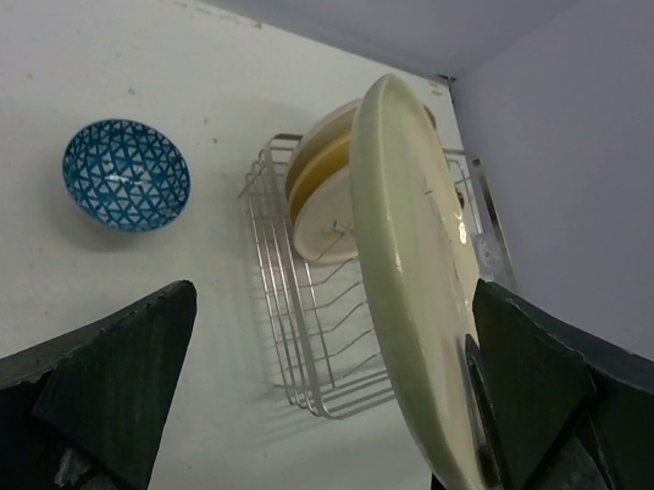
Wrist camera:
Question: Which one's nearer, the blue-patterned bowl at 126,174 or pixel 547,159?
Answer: The blue-patterned bowl at 126,174.

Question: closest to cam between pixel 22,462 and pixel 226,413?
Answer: Pixel 22,462.

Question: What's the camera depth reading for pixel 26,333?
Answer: About 43.4 cm.

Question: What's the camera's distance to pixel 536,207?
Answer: About 86.8 cm.

